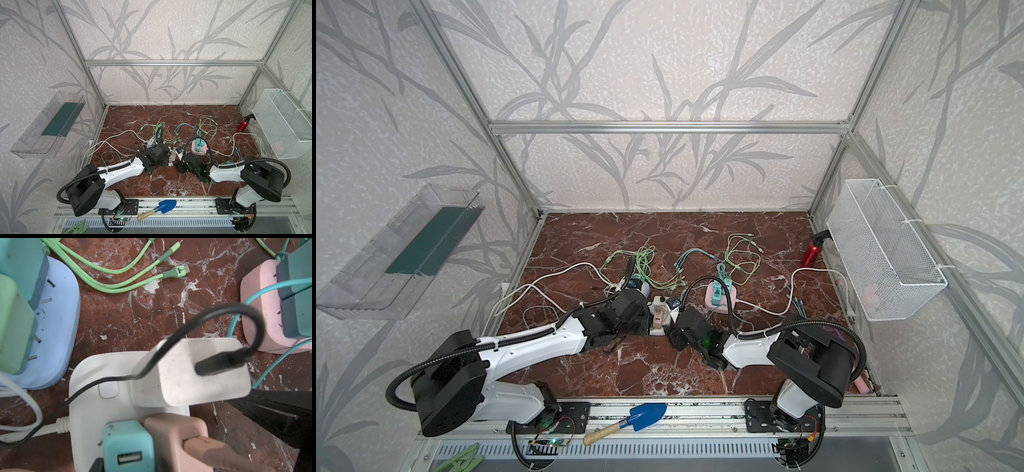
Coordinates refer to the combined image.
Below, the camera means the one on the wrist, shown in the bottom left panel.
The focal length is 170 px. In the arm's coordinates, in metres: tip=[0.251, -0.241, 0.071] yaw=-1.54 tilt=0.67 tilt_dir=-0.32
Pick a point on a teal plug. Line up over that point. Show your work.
Teal plug: at (128, 443)
Going straight down, the gripper lands at: (129, 469)
Error right in the picture ≈ -0.005 m
Error up in the picture ≈ 0.015 m
Picture right, in the arm's axes = (cos(yaw), sin(yaw)) = (cos(-1.54), sin(-1.54)) = (0.031, -1.000)
Picture up, in the arm's axes = (-sin(yaw), cos(yaw)) = (1.000, 0.031)
Move = error right * picture right + error up * picture up = -0.005 * (0.031, -1.000) + 0.015 * (1.000, 0.031) = (0.015, 0.005) m
New position = tip + move = (0.251, -0.241) + (0.015, 0.005) = (0.266, -0.236) m
Length of the move = sqrt(0.015^2 + 0.005^2) = 0.016 m
Already lined up (within 0.02 m)? 0.016 < 0.02, so yes
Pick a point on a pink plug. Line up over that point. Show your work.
Pink plug: at (177, 447)
Going straight down, the gripper lands at: (129, 469)
Error right in the picture ≈ 0.021 m
Error up in the picture ≈ 0.012 m
Picture right, in the arm's axes = (cos(yaw), sin(yaw)) = (cos(-1.54), sin(-1.54)) = (0.031, -1.000)
Picture up, in the arm's axes = (-sin(yaw), cos(yaw)) = (1.000, 0.031)
Move = error right * picture right + error up * picture up = 0.021 * (0.031, -1.000) + 0.012 * (1.000, 0.031) = (0.013, -0.021) m
New position = tip + move = (0.251, -0.241) + (0.013, -0.021) = (0.264, -0.262) m
Length of the move = sqrt(0.013^2 + (-0.021)^2) = 0.025 m
Already lined up (within 0.02 m)? 0.025 >= 0.02, so no
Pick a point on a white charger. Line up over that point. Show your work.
White charger: at (190, 374)
Going straight down, the gripper lands at: (129, 469)
Error right in the picture ≈ 0.024 m
Error up in the picture ≈ 0.047 m
Picture right, in the arm's axes = (cos(yaw), sin(yaw)) = (cos(-1.54), sin(-1.54)) = (0.031, -1.000)
Picture up, in the arm's axes = (-sin(yaw), cos(yaw)) = (1.000, 0.031)
Move = error right * picture right + error up * picture up = 0.024 * (0.031, -1.000) + 0.047 * (1.000, 0.031) = (0.048, -0.023) m
New position = tip + move = (0.251, -0.241) + (0.048, -0.023) = (0.299, -0.264) m
Length of the move = sqrt(0.048^2 + (-0.023)^2) = 0.053 m
Already lined up (within 0.02 m)? 0.053 >= 0.02, so no
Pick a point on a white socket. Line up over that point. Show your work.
White socket: at (92, 410)
Going straight down, the gripper lands at: (129, 469)
Error right in the picture ≈ -0.020 m
Error up in the picture ≈ 0.029 m
Picture right, in the arm's axes = (cos(yaw), sin(yaw)) = (cos(-1.54), sin(-1.54)) = (0.031, -1.000)
Picture up, in the arm's axes = (-sin(yaw), cos(yaw)) = (1.000, 0.031)
Move = error right * picture right + error up * picture up = -0.020 * (0.031, -1.000) + 0.029 * (1.000, 0.031) = (0.028, 0.021) m
New position = tip + move = (0.251, -0.241) + (0.028, 0.021) = (0.279, -0.220) m
Length of the move = sqrt(0.028^2 + 0.021^2) = 0.035 m
Already lined up (within 0.02 m)? 0.035 >= 0.02, so no
